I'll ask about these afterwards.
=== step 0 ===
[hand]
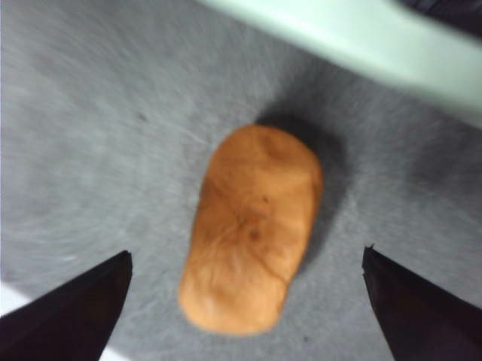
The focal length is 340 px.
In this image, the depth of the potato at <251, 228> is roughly 129 mm.
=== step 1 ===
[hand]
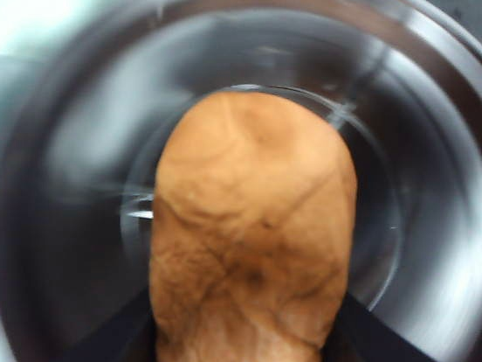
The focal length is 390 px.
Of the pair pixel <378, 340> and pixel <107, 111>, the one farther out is pixel <107, 111>.
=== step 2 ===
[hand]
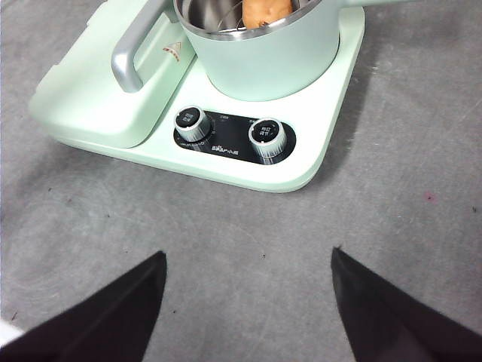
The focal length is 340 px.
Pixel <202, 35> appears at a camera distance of 306 mm.
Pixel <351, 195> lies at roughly 341 mm from the camera.
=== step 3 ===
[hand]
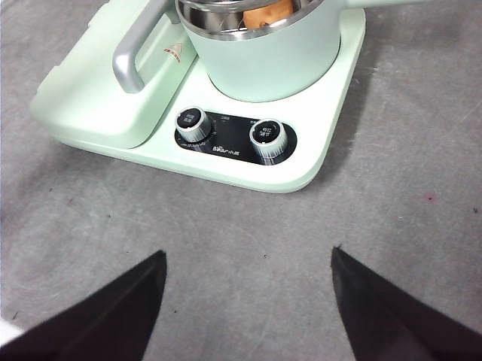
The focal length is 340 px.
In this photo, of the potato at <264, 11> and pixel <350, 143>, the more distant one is pixel <350, 143>.
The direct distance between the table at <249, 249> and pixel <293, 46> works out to 196 mm.
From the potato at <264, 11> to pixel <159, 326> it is 300 mm.
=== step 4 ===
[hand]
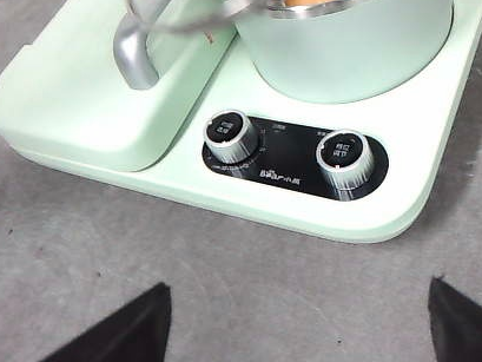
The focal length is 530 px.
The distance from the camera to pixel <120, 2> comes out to 466 mm.
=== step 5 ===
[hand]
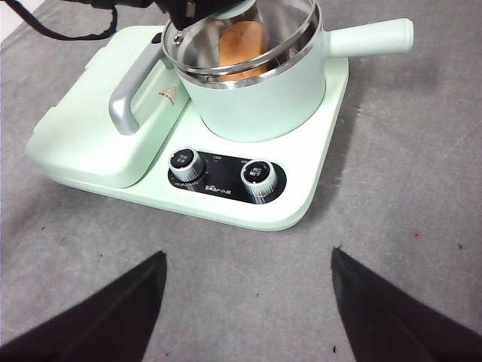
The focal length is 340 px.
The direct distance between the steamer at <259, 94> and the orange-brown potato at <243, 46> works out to 65 mm.
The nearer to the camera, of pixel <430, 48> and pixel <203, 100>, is pixel <203, 100>.
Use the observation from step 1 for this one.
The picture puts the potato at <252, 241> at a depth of 84 mm.
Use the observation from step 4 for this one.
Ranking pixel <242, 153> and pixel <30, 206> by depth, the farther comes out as pixel <30, 206>.
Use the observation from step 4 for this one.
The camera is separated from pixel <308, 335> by 341 mm.
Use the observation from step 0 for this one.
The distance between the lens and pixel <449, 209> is 156 mm.
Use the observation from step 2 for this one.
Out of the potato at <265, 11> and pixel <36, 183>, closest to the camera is the potato at <265, 11>.
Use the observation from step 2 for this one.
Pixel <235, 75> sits 334 mm from the camera.
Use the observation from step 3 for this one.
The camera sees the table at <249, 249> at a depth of 340 mm.
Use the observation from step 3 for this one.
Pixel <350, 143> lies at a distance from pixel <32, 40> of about 642 mm.
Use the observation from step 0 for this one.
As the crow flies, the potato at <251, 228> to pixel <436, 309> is 66 mm.
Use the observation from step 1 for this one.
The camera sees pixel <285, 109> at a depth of 90 mm.
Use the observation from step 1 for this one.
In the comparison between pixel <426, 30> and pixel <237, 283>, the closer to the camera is pixel <237, 283>.
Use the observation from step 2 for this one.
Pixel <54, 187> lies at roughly 450 mm from the camera.
